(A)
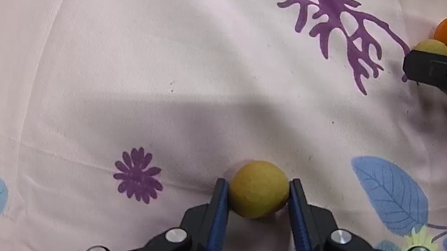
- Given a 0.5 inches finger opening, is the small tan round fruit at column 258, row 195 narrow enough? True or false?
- false
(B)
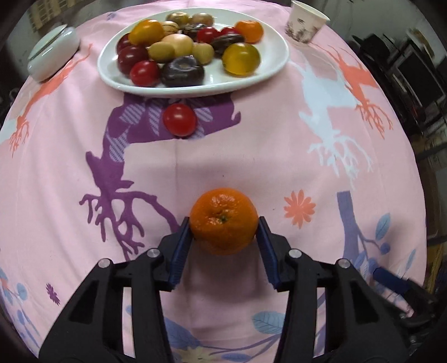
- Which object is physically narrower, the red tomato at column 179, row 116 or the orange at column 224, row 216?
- the red tomato
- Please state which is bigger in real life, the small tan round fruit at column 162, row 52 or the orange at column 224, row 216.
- the orange
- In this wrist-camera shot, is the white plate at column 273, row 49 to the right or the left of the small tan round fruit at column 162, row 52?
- right
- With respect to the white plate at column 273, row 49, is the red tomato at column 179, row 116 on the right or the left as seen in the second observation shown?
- left
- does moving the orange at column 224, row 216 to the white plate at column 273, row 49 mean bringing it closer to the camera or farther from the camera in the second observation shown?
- farther
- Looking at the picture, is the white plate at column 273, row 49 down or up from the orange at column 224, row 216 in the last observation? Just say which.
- up
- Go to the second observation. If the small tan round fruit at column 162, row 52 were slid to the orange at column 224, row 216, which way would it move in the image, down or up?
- down
